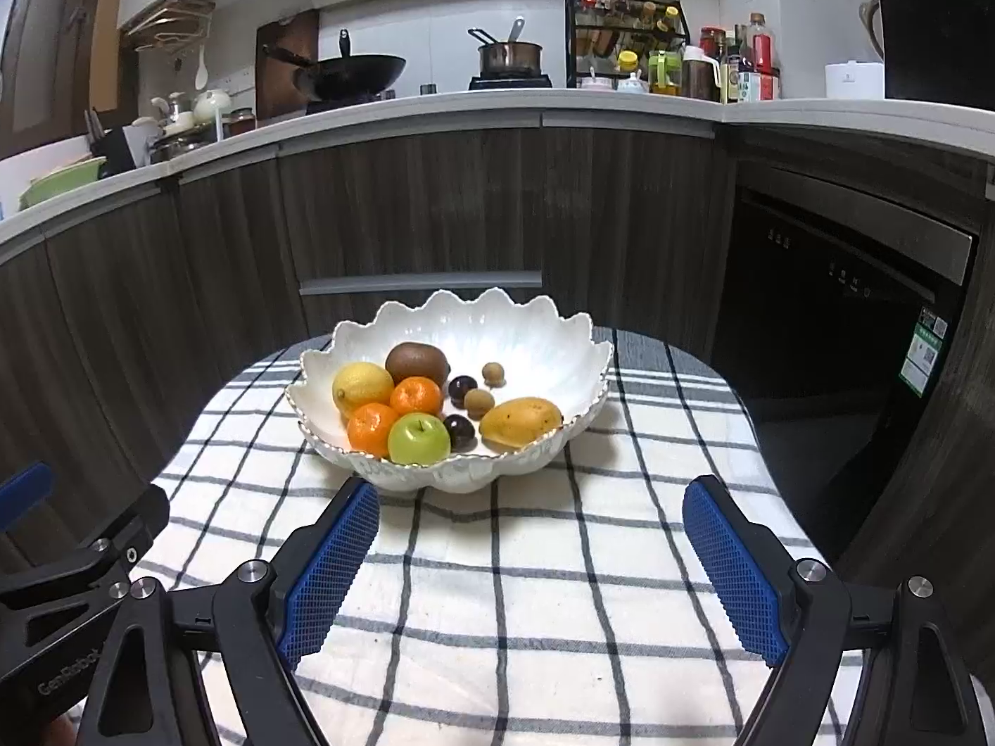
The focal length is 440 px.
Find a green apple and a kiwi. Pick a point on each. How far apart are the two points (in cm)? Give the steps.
Green apple: at (419, 440), depth ≈ 30.5 cm
Kiwi: at (408, 360), depth ≈ 39.2 cm
Difference in the image plane ≈ 6.6 cm
Depth difference = 39.2 − 30.5 = 8.7 cm
Total distance = √(difference in the image plane² + depth difference²) = √(6.6² + 8.7²) = 10.9 cm
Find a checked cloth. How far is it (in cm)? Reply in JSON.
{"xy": [537, 630], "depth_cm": 21.8}
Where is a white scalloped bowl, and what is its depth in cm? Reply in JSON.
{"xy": [549, 357], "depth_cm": 44.2}
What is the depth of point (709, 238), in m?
0.86
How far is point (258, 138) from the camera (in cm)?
73.7
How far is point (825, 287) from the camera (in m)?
0.50
